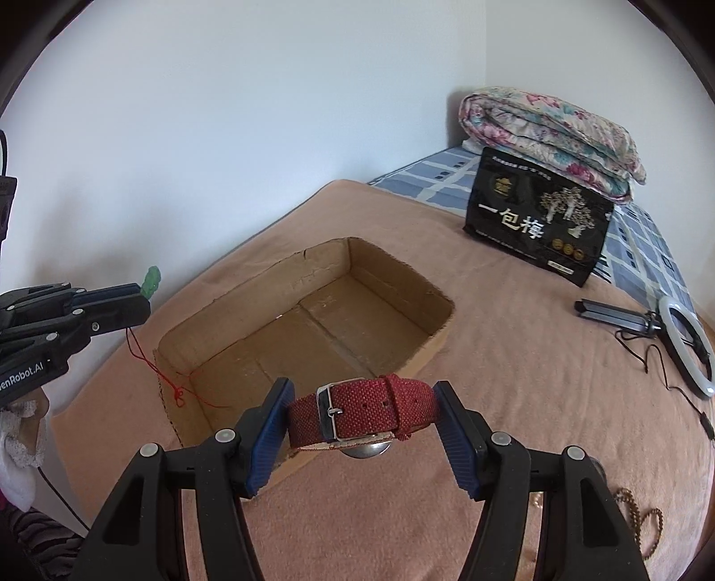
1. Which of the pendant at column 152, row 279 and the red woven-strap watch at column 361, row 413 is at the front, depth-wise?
The red woven-strap watch
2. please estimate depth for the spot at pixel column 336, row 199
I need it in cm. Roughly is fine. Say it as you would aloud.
Fifty-one centimetres
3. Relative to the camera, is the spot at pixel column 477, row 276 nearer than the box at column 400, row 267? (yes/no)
No
